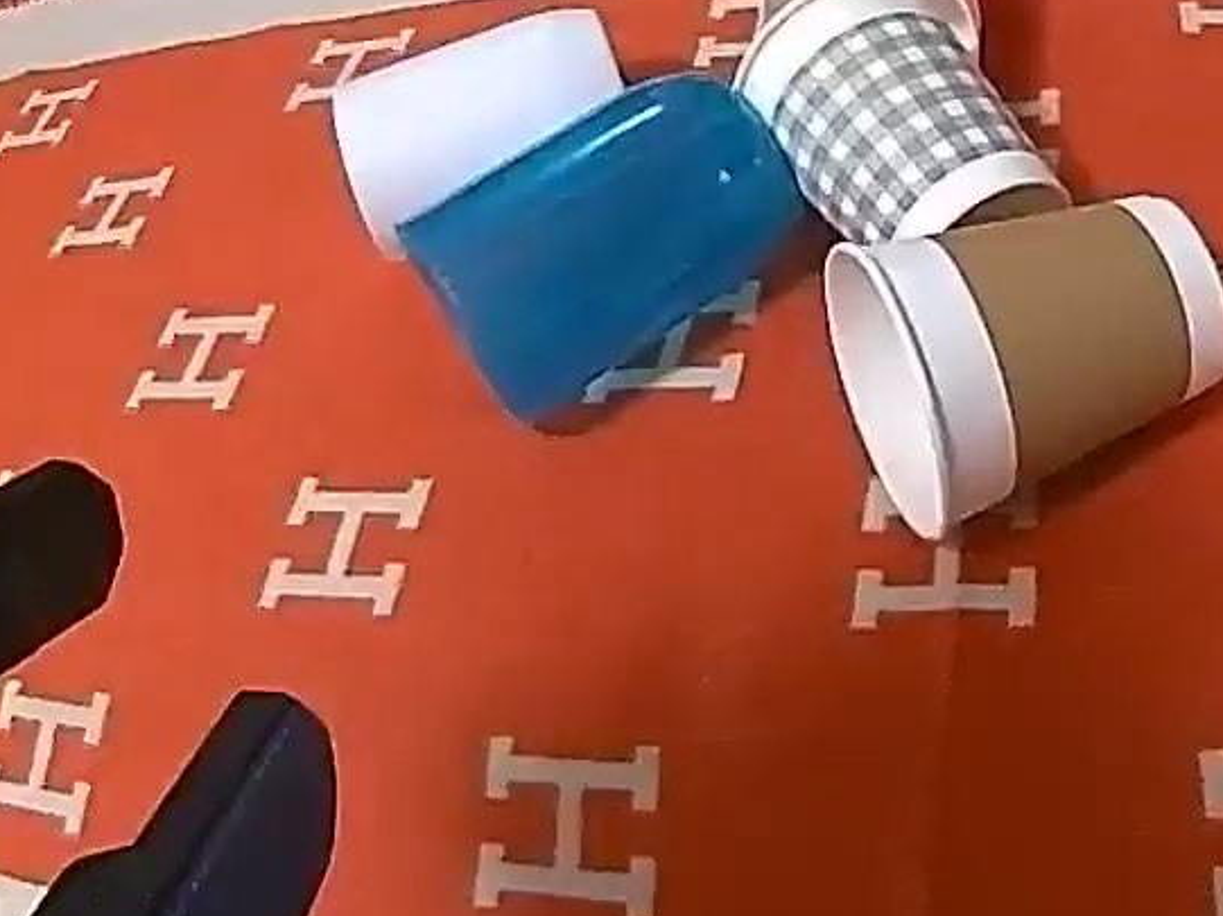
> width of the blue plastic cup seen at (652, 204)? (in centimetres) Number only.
6.6
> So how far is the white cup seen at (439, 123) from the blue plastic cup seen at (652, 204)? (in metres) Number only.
0.088
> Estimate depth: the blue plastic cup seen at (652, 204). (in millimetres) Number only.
394
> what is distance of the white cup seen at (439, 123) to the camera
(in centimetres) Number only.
43.2
